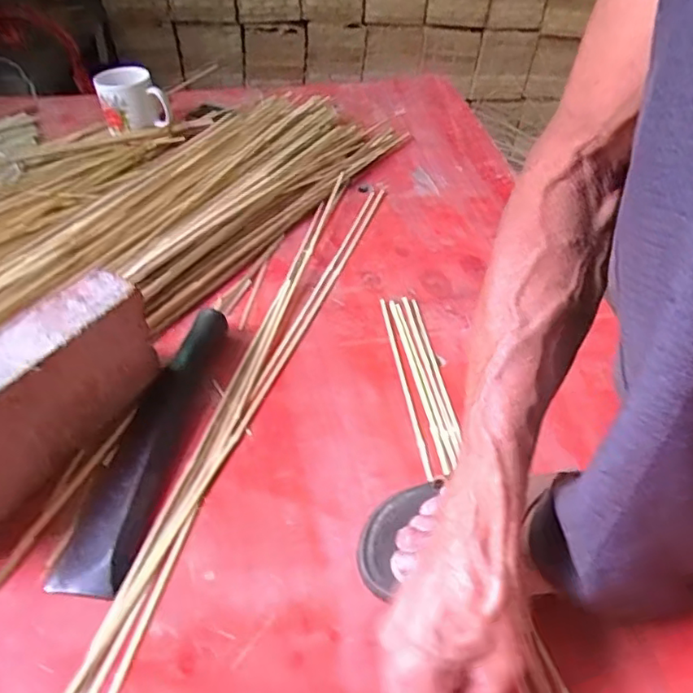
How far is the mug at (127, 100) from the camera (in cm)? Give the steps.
Opposite edges: (100, 107), (165, 93)
Actual size across the view ≈ 9.8 cm
Apparent size = √((165 - 100)² + (107 - 93)²) = 66 px
Focal length ≈ 580 px
Depth = focal length × actual size / apparent size = 580 × 9.8 / 66 = 86.1 cm
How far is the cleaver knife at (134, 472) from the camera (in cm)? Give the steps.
Opposite edges: (226, 317), (76, 594)
Actual size across the view ≈ 26.8 cm
Apparent size = √((226 - 76)² + (594 - 317)²) = 315 px
Depth = focal length × actual size / apparent size = 580 × 26.8 / 315 = 49.3 cm
